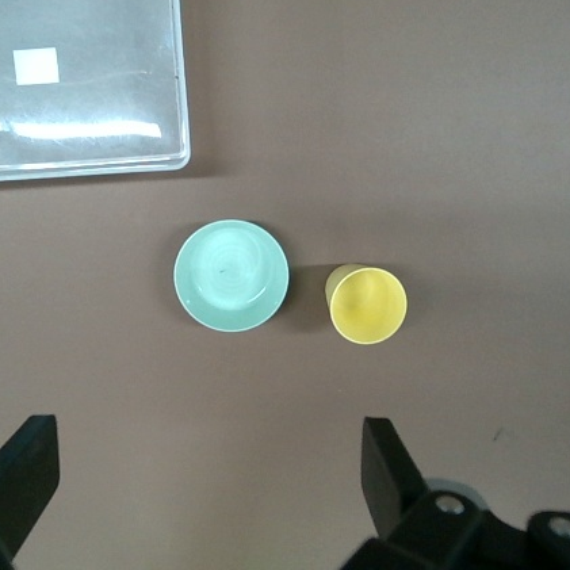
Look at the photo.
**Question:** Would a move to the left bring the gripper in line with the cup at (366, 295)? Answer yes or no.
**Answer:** no

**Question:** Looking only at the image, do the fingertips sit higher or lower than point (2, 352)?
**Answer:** lower

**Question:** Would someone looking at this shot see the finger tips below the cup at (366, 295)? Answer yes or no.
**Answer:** yes

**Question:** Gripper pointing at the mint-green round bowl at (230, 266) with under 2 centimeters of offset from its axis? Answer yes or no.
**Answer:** yes

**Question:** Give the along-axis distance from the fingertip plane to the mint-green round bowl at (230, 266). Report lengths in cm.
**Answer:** around 42.5 centimeters

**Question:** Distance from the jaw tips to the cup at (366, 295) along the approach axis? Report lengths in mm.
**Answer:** around 419 millimeters

